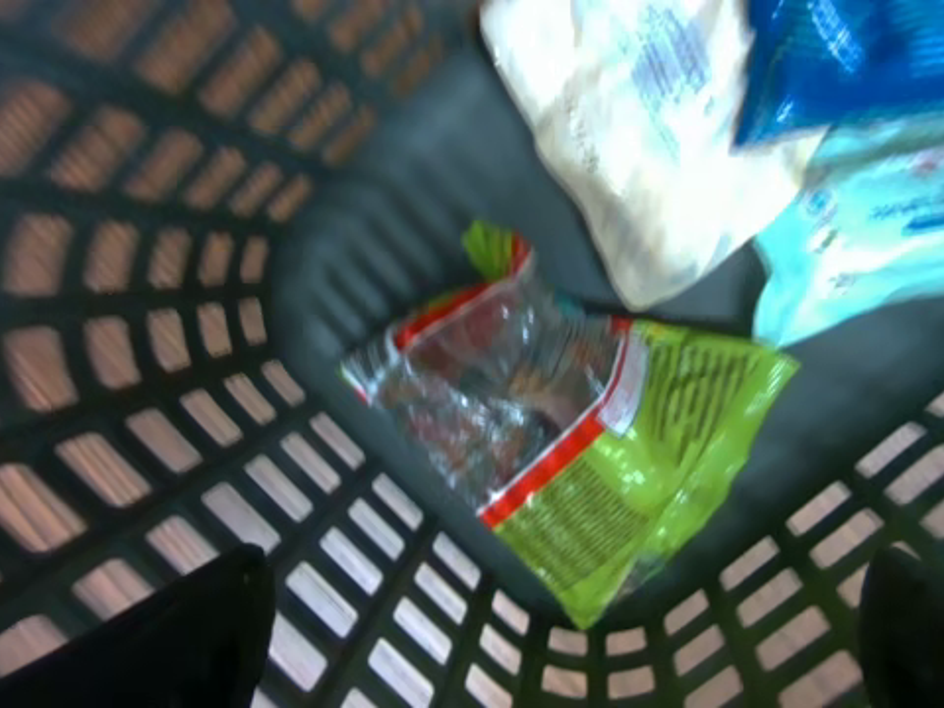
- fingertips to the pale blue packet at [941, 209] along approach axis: 15.8 cm
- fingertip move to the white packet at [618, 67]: Right 2.1 cm; up 6.5 cm; forward 16.8 cm
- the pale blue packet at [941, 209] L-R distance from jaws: Right 13.9 cm
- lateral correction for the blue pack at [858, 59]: Right
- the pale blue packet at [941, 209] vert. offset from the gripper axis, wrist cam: Up 1.9 cm
